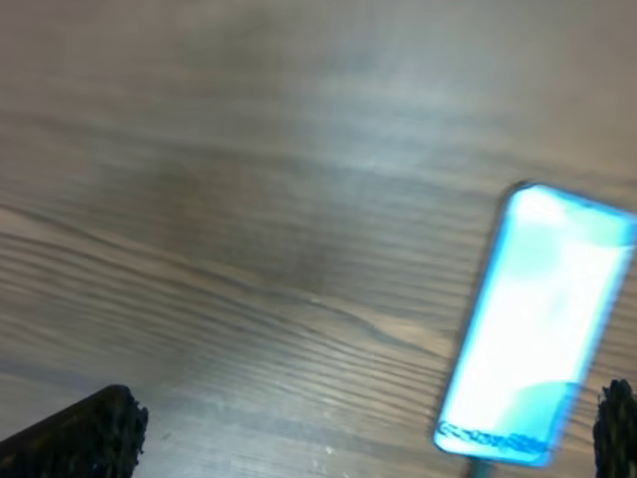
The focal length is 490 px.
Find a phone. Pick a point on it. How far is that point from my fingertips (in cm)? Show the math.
Where the fingertips would meet: pixel (370, 414), depth ~ 9.5 cm
Phone: pixel (564, 241), depth ~ 26.3 cm
Ahead = object depth - fingertip depth = 26.3 - 9.5 = 16.8 cm
Right of the fingertips ~ 10.4 cm
Down from the fingertips ~ -3.5 cm
Distance = sqrt(ahead**2 + right**2 + down**2) = sqrt(16.8**2 + 10.4**2 + (-3.5)**2) = 20.1 cm
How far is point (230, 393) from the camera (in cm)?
25.3
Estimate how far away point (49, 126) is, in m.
0.215
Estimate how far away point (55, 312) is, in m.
0.230
